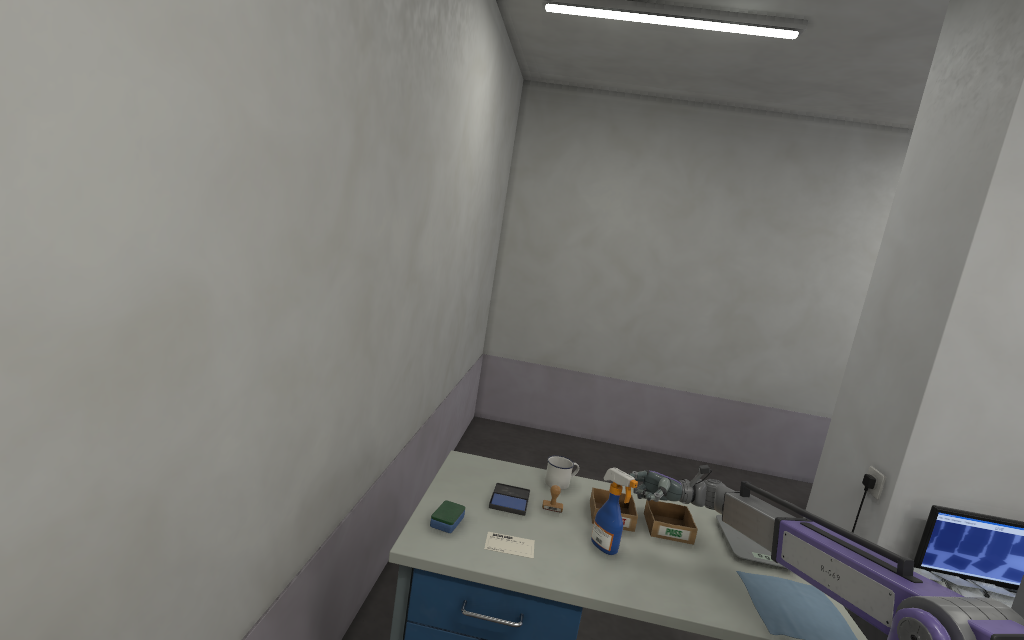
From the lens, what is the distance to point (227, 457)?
3.336ft

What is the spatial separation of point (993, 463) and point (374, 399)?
2000 millimetres

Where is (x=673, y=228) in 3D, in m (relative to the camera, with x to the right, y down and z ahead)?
(1.226, -0.695, 3.829)

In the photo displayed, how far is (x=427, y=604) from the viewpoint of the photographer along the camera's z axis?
4.072 ft

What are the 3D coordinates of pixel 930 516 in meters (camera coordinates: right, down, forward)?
(1.263, 0.593, 1.522)

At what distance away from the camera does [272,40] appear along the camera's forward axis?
0.93m

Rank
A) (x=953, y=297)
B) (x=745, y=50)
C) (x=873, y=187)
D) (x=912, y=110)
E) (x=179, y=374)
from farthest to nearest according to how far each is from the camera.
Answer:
(x=873, y=187), (x=912, y=110), (x=745, y=50), (x=953, y=297), (x=179, y=374)

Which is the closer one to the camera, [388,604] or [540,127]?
[388,604]

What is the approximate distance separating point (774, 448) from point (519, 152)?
3064 mm

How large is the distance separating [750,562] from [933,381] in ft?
2.63

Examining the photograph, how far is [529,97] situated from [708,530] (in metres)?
3.29

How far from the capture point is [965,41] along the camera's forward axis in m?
1.64

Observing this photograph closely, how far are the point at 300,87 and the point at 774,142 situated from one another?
3.59 m

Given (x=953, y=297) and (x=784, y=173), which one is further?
(x=784, y=173)

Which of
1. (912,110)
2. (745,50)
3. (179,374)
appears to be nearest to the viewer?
(179,374)

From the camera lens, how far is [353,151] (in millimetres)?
1320

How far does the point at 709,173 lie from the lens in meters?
3.73

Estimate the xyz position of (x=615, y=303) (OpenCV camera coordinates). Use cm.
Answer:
(81.6, -13.0, 397.3)

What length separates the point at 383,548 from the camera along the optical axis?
87.86 inches

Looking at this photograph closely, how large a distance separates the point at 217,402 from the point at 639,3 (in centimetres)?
240.3

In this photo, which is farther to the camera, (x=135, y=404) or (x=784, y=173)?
(x=784, y=173)

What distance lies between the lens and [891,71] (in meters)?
2.64

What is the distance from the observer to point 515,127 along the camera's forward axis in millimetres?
3824
